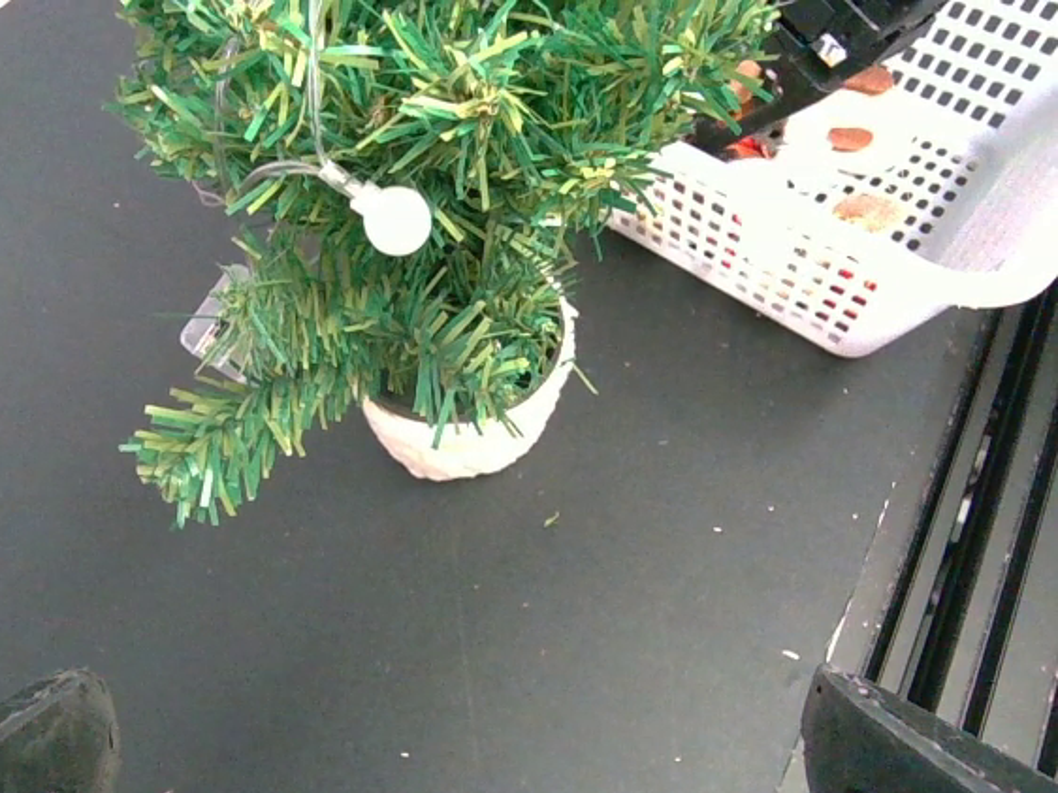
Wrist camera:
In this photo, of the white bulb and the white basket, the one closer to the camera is the white bulb.
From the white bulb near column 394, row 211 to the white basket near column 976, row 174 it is 42.9 cm.
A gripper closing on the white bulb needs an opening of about 1.5 cm.
